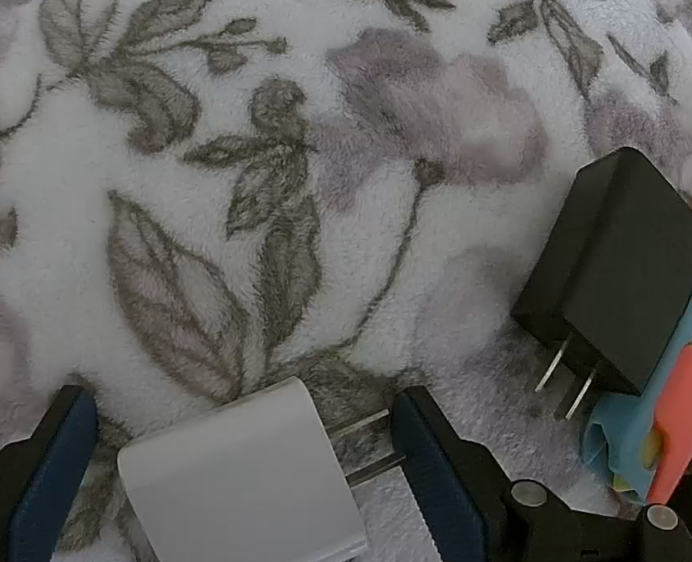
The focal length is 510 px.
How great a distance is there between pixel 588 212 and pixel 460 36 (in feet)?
0.22

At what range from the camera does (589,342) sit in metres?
0.11

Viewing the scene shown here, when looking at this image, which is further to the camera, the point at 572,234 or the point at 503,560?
the point at 572,234

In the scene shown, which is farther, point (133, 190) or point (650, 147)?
point (650, 147)

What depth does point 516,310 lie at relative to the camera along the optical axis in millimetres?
132

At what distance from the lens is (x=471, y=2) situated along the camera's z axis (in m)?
0.14

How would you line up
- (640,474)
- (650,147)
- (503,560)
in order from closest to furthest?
(503,560) < (640,474) < (650,147)

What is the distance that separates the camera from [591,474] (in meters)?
0.14

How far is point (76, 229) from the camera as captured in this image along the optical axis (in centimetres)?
11.6

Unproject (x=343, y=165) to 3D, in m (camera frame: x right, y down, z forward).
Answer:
(0.000, -0.030, 0.131)

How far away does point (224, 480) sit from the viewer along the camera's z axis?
0.10m

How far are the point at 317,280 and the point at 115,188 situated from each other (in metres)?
0.06

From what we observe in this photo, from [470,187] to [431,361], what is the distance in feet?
0.16

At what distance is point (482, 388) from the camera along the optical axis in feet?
0.43

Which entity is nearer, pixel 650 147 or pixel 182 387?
pixel 182 387

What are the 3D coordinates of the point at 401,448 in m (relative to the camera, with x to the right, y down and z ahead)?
(0.014, 0.040, 0.117)

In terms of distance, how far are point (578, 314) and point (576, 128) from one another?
6.8cm

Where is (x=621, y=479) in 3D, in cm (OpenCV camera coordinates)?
(8.4, 5.7, 12.5)

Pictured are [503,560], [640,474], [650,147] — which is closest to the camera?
[503,560]

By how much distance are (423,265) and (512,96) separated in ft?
0.20

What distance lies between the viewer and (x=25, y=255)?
4.41 inches

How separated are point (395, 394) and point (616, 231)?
0.229 ft

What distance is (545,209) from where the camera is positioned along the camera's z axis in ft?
0.46
